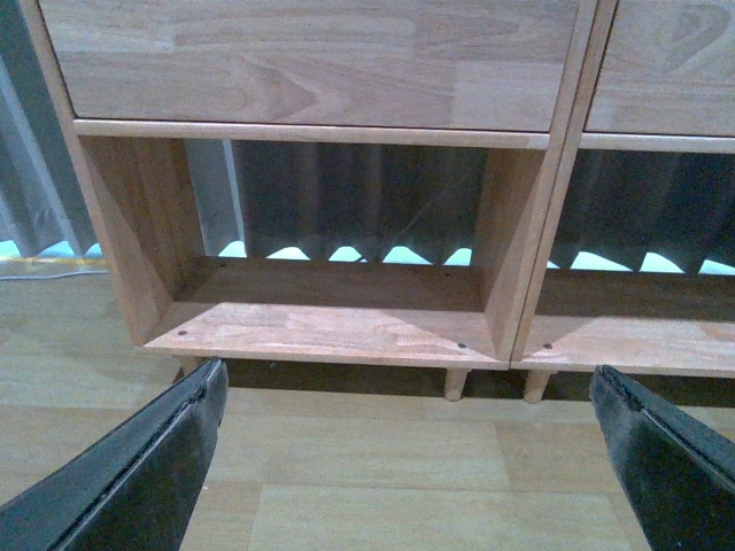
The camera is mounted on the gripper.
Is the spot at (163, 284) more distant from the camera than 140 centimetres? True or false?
false

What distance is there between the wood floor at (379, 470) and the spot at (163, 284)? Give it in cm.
46.7 centimetres

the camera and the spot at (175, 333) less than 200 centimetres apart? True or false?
true

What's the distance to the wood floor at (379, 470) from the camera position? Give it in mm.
678 millimetres

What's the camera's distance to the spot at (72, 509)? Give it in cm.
6.0 centimetres

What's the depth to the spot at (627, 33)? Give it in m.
0.453 metres

